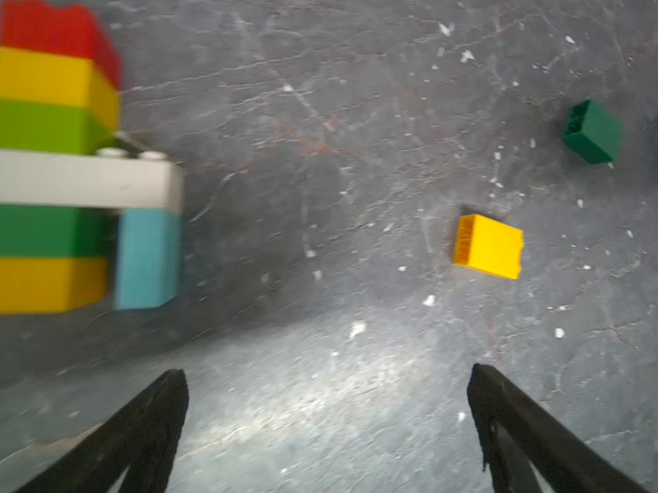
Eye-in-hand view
<question>If the wrist camera were remounted upside down, on which side of the yellow brick at [29, 76] would the gripper show up in its photos, left or right?</question>
<answer>left</answer>
<question>From the camera's view, if a tape measure were pulled out from the yellow brick at [29, 76] to reach the gripper, which way would it extend, left or right?</question>
<answer>right</answer>
<question>Suppose a depth sensor's output is colored so far things are bright and near things are dark. Which of the yellow brick at [29, 76] or the green lego brick at [594, 131] shows up brighter?</question>
<answer>the green lego brick</answer>
<question>If the camera moved only as far as the yellow lego at [489, 242] is away, would it still fall short of the yellow brick at [29, 76]?</question>
<answer>no</answer>
<question>Using column numbers that increase to the right, is the column of the yellow lego at [489, 242] the bigger number compared with the green lego brick at [594, 131]?</question>
<answer>no</answer>
<question>If the yellow lego at [489, 242] and the green lego brick at [594, 131] swapped places, which one would move rightward in the picture, the green lego brick at [594, 131] or the yellow lego at [489, 242]?</question>
<answer>the yellow lego</answer>
